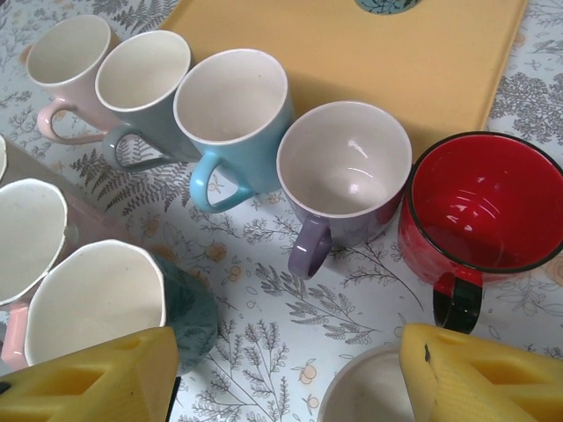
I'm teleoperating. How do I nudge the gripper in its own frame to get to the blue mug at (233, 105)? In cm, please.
Go 4.1 centimetres left, 3.1 centimetres up and 22.5 centimetres forward.
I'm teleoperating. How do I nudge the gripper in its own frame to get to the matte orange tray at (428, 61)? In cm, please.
Go 14.5 centimetres right, 6.3 centimetres up and 29.8 centimetres forward.
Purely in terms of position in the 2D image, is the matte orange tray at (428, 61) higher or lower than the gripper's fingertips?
The matte orange tray at (428, 61) is higher in the 2D image.
